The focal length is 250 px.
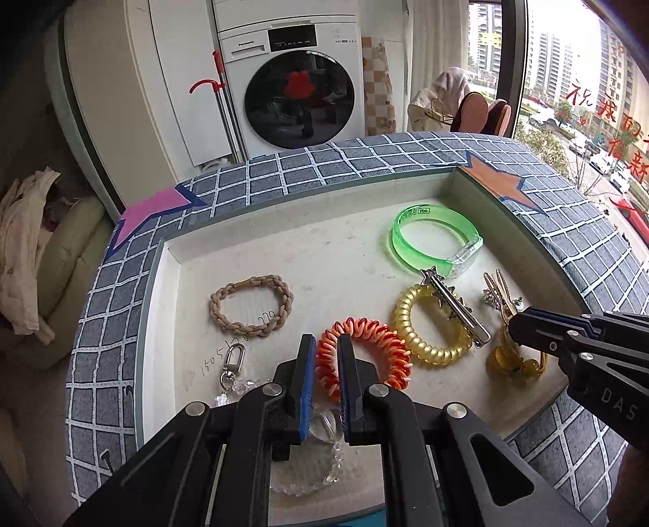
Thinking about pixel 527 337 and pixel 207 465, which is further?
pixel 527 337

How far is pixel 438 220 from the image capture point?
0.675ft

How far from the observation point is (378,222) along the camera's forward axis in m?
0.211

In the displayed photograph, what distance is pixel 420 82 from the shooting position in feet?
2.627

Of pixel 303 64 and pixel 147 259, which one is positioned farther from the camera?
pixel 303 64

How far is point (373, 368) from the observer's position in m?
0.096

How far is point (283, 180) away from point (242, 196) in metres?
0.051

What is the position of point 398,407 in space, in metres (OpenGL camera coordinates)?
(0.022, -0.040, -0.068)

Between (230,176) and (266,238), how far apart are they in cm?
15.8

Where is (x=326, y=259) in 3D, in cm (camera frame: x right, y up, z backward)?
(-0.1, 1.4, -18.8)

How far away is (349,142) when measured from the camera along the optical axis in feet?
1.097

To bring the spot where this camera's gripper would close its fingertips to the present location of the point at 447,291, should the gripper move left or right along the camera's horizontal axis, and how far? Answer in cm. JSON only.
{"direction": "right", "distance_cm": 7.5}

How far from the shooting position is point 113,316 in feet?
0.586

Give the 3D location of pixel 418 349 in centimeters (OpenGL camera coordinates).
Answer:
(5.2, -4.1, -13.2)

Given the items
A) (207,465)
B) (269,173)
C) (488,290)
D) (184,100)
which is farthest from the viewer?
(184,100)

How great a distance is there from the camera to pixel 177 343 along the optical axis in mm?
155

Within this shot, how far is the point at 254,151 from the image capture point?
102.6 centimetres

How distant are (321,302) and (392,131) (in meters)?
1.325

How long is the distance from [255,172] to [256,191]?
0.158 ft

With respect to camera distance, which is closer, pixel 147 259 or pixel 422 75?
pixel 147 259

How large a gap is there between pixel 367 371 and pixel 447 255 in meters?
0.132

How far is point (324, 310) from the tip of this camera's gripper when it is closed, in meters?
0.033

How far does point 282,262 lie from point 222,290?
0.051 m

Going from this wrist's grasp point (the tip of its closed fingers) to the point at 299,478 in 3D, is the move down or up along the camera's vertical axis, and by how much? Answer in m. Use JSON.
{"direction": "down", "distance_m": 0.069}

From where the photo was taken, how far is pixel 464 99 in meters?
0.562

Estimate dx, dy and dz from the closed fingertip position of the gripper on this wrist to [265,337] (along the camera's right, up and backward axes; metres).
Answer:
(-0.038, -0.003, -0.021)

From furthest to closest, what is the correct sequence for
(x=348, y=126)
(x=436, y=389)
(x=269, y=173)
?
(x=348, y=126) > (x=269, y=173) > (x=436, y=389)
